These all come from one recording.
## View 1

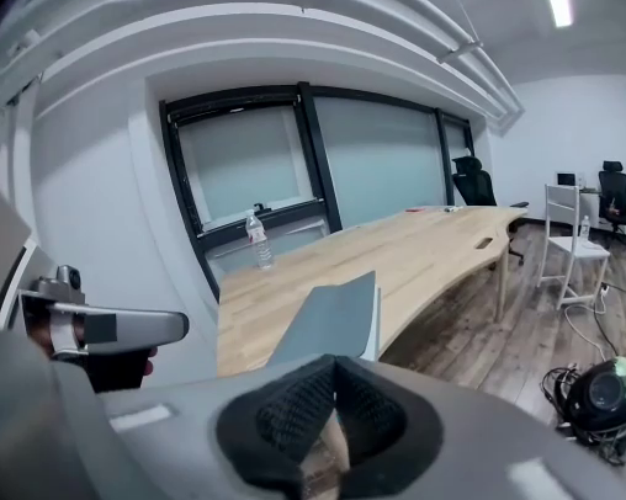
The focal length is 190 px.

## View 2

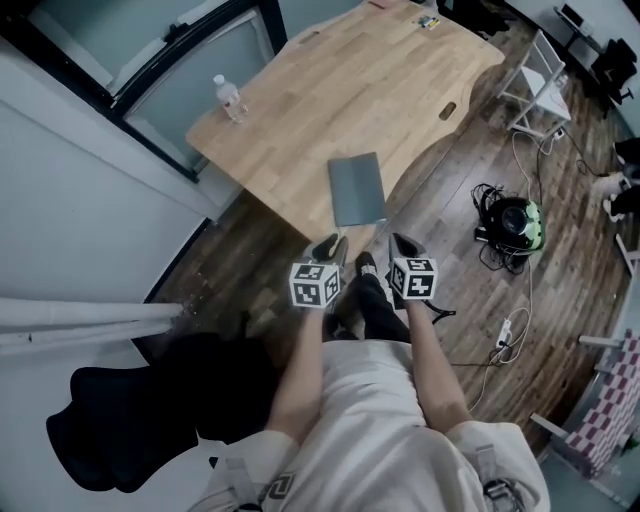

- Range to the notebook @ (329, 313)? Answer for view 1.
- Approx. 295 millimeters
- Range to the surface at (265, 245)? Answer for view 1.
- Approx. 714 millimeters
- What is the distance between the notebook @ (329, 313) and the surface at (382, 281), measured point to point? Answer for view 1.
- Approx. 162 millimeters
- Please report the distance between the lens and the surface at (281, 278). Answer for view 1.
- Approx. 572 millimeters
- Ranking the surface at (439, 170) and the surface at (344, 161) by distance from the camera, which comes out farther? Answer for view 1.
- The surface at (439, 170)
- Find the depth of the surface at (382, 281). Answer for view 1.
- Approx. 389 millimeters
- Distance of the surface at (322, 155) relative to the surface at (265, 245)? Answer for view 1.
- Approx. 850 millimeters
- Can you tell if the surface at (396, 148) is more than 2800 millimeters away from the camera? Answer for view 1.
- No
